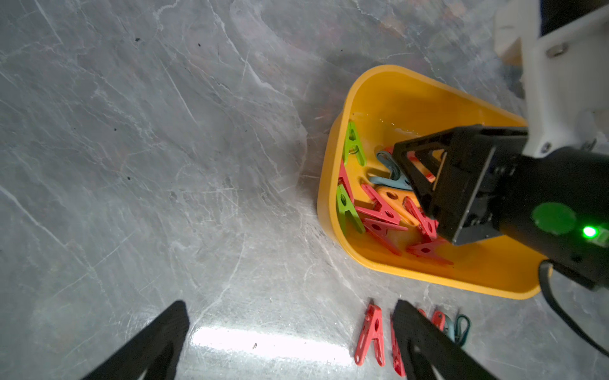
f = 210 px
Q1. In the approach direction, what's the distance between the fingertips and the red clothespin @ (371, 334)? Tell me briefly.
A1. Estimated 7.0 centimeters.

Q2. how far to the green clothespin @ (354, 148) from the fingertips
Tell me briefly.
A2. About 18.4 centimeters.

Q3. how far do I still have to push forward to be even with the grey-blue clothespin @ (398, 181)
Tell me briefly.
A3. Around 15.6 centimeters forward.

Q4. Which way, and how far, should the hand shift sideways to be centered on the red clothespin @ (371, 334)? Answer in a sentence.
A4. That's 7.9 centimeters right.

